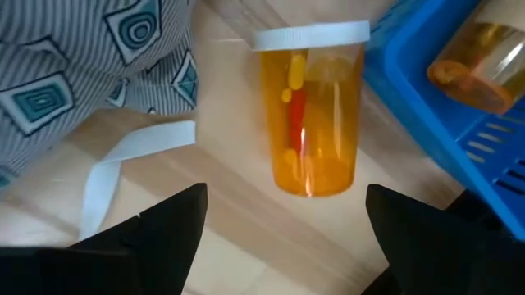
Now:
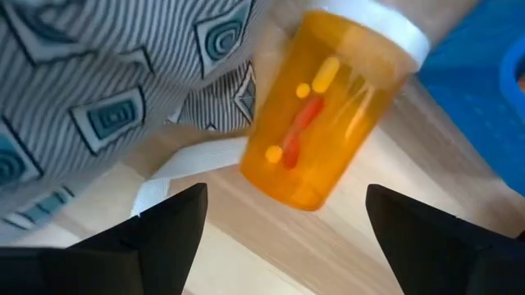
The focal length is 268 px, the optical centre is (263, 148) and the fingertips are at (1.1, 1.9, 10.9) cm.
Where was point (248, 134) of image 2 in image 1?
[194, 118]
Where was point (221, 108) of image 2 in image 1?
[160, 93]
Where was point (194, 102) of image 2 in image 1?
[133, 87]
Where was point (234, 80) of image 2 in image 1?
[172, 67]
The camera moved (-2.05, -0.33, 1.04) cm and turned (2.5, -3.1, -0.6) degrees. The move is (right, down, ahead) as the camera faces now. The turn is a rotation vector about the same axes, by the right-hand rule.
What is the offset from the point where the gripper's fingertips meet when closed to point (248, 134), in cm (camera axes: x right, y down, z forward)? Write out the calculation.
Match in image 1: (194, 118)
Lens distortion: small
Without the rotation = (194, 118) rotated by (-2.5, 3.1, 0.6) degrees = (210, 129)
Disparity in x = 210 - 248 = -38 px
Pixels from centre = 210 - 263 = -53 px
Depth = (focal length * move right - pixels from centre * move ahead) / disparity = (268 * (-2.05) - (-53) * 1.04) / (-38) = (-549.4 - (-55.12)) / (-38) = -494.28 / (-38) = 13.0 cm
Right of the camera = (x - centre x) * depth / focal length = (248 - 263) * 13.0 / 268 = -0.7 cm
Down from the camera = (y - centre y) * depth / focal length = (134 - 148) * 13.0 / 268 = -0.7 cm
Offset = (right, down, depth) - fingertips = (-0.7, -0.7, 13.0) - (1.1, 1.9, 10.9) = (-1.8, -2.6, 2.1) cm
Between the fingers? no
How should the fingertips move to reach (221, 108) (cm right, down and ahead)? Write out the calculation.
Match in image 1: (160, 93)
Lens distortion: small
Without the rotation = (160, 93) rotated by (-2.5, 3.1, 0.6) degrees = (178, 105)
Disparity in x = 178 - 221 = -43 px
Pixels from centre = 178 - 263 = -85 px
Depth = (focal length * move right - pixels from centre * move ahead) / disparity = (268 * (-2.05) - (-85) * 1.04) / (-43) = (-549.4 - (-88.4)) / (-43) = -461 / (-43) = 10.7 cm
Right of the camera = (x - centre x) * depth / focal length = (221 - 263) * 10.7 / 268 = -1.7 cm
Down from the camera = (y - centre y) * depth / focal length = (108 - 148) * 10.7 / 268 = -1.6 cm
Offset = (right, down, depth) - fingertips = (-1.7, -1.6, 10.7) - (1.1, 1.9, 10.9) = (-2.8, -3.5, -0.2) cm
Between the fingers? no
